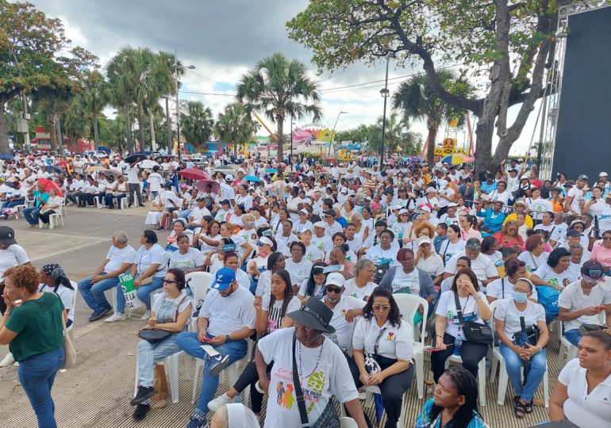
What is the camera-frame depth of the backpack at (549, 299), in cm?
444.5
